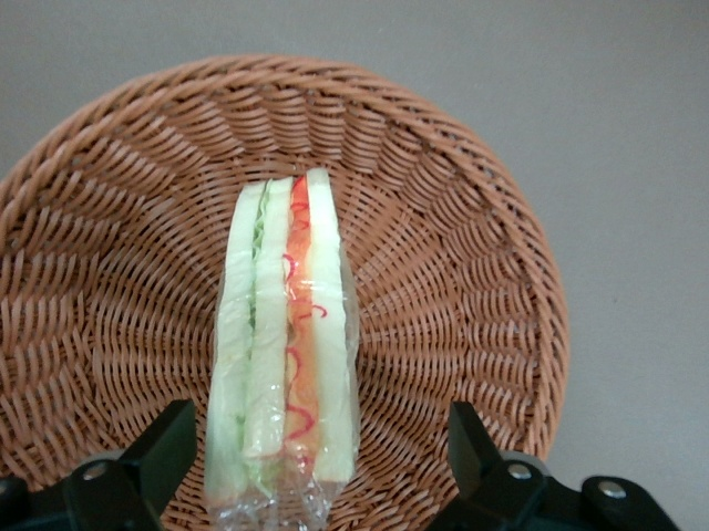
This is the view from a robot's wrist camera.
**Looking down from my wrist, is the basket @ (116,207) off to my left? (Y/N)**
Y

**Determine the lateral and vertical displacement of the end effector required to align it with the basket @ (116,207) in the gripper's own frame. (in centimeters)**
11.4 cm left; 7.5 cm up

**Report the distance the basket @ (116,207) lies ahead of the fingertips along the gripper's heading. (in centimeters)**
7.5 cm

